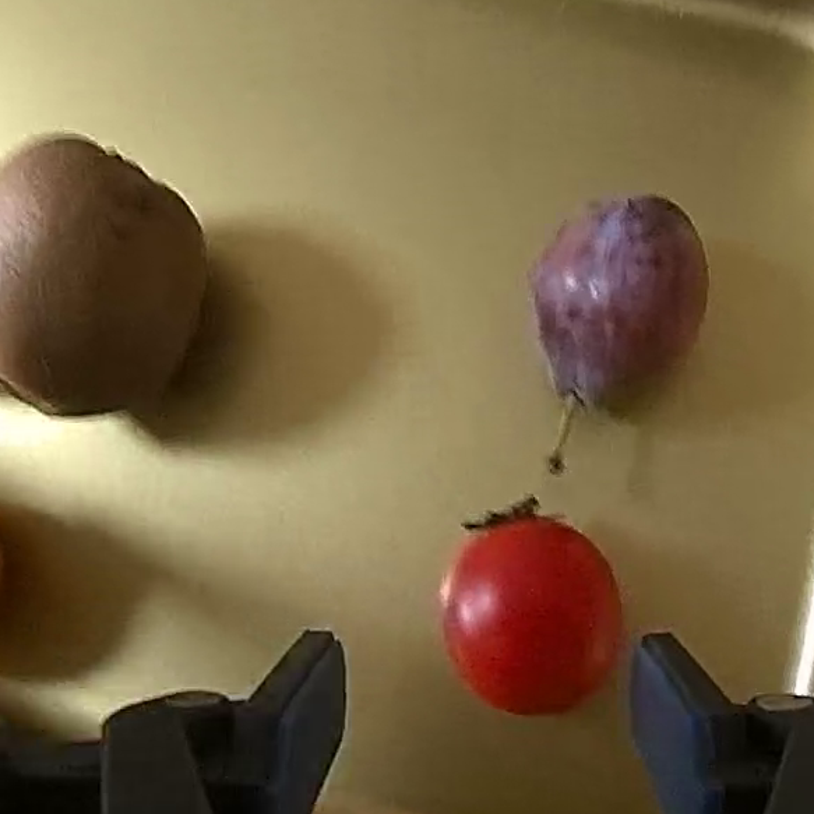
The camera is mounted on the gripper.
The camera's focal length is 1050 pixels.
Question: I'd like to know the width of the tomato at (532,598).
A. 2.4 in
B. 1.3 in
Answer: B.

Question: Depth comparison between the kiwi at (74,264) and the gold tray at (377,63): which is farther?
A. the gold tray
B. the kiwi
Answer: A.

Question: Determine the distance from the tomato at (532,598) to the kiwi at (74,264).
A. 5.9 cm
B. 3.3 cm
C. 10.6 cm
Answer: C.

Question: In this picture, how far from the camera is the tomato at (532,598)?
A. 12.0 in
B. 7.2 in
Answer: B.

